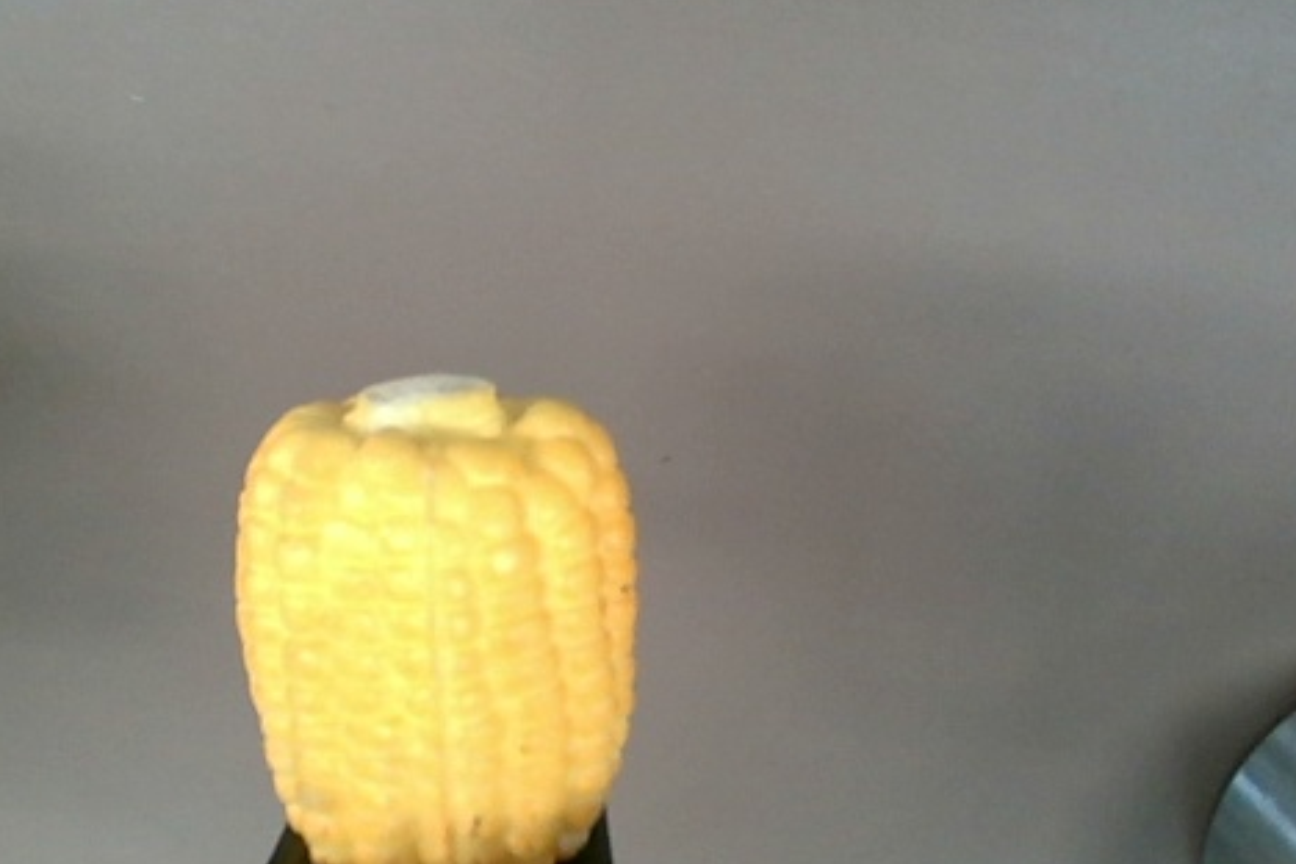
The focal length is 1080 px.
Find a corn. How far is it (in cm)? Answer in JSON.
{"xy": [433, 574], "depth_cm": 11.3}
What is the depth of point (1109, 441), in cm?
47.0
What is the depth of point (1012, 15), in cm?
41.3
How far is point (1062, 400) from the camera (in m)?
0.47
